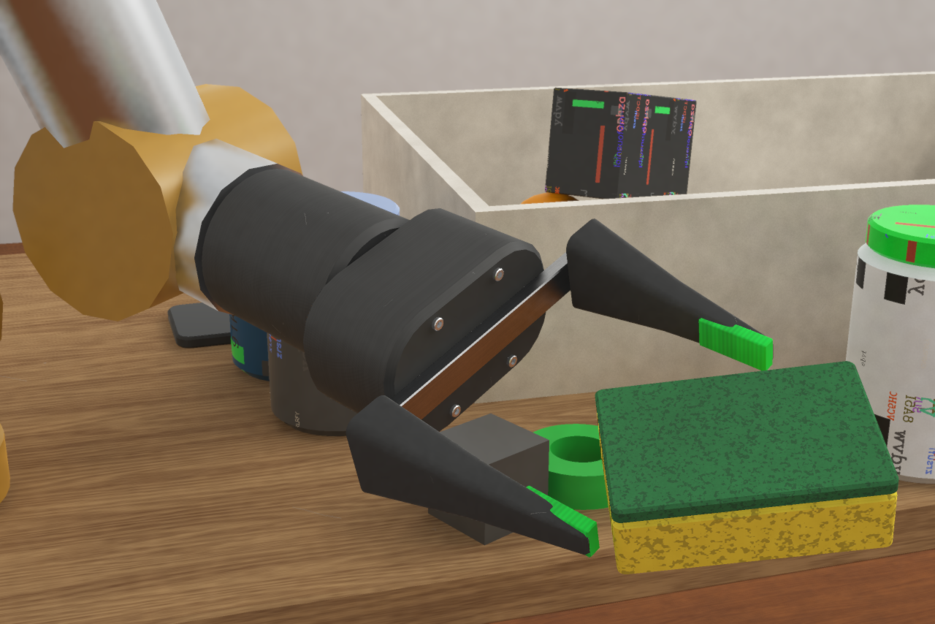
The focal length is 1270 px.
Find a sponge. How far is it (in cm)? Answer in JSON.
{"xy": [744, 468], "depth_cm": 39.3}
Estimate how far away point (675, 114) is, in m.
0.97
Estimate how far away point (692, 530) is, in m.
0.39
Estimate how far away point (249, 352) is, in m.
0.80
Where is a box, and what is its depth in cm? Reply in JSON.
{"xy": [619, 144], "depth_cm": 90.5}
